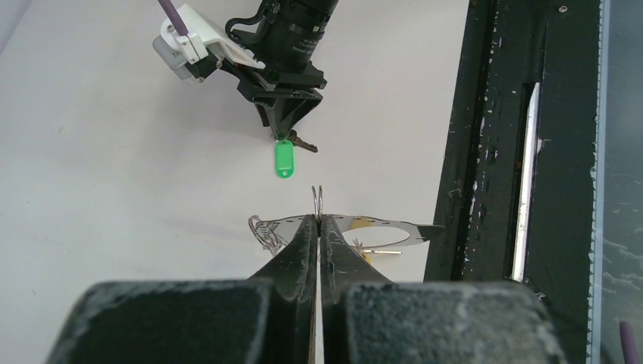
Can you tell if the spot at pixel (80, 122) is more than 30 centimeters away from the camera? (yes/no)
Yes.
